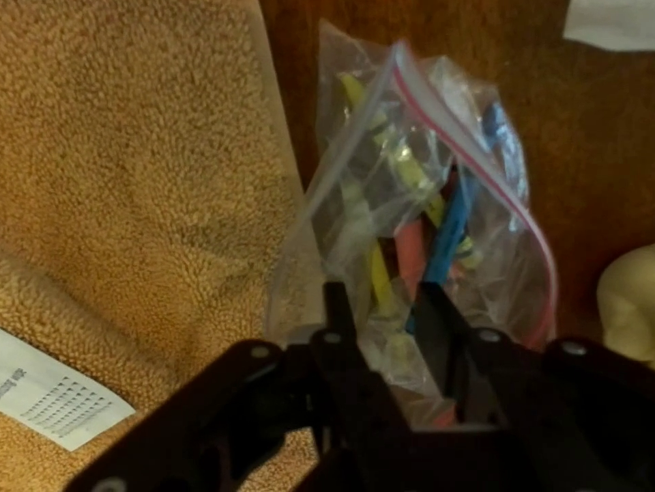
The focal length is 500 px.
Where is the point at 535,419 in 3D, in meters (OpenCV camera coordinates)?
(0.037, 0.031, 0.091)

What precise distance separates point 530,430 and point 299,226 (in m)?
0.12

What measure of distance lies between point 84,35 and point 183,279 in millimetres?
90

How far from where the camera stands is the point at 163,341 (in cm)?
20.5

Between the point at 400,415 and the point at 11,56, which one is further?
the point at 11,56

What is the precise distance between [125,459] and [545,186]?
17.5 cm

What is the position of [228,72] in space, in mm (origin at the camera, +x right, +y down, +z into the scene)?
(-33, -58, 166)

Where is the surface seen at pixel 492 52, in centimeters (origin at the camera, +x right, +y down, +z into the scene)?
(5.7, -6.7, 17.8)

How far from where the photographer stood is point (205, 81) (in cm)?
16.5

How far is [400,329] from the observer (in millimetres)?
204

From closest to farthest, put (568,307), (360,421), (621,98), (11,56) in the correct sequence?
1. (360,421)
2. (11,56)
3. (621,98)
4. (568,307)

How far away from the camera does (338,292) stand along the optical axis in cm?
15.9

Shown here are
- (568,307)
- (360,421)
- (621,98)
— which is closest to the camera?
(360,421)

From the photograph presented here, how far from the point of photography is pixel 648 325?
0.604ft

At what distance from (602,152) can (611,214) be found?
0.087 ft

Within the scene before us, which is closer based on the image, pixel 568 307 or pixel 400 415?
pixel 400 415

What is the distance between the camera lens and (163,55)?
161mm

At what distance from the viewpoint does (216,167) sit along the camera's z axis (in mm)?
178

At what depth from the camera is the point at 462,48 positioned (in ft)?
0.58

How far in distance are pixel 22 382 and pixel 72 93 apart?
0.361 ft

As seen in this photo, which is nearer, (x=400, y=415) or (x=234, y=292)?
(x=400, y=415)

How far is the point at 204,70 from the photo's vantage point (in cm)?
16.4

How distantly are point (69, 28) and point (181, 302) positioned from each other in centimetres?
10.3
